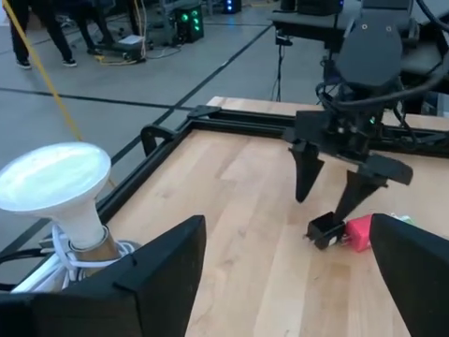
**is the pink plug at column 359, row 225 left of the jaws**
no

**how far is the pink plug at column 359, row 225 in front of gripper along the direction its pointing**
About 0.25m.

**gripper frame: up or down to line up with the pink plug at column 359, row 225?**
Down.

